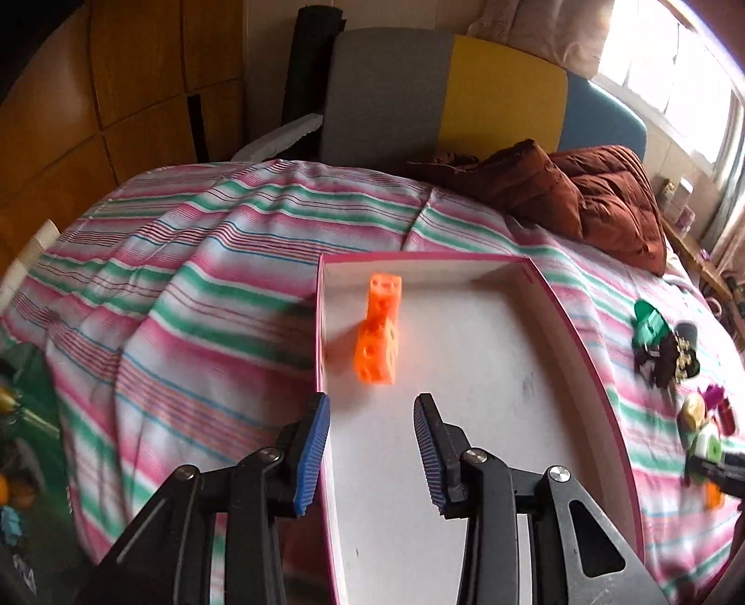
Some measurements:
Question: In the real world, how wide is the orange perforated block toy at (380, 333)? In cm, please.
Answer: 2.5 cm.

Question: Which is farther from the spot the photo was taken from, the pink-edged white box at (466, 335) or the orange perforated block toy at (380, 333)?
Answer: The pink-edged white box.

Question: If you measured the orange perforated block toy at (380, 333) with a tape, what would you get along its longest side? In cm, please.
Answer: 7.1 cm.

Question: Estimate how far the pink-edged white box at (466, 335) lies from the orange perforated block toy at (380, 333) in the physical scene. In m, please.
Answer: 0.076 m.

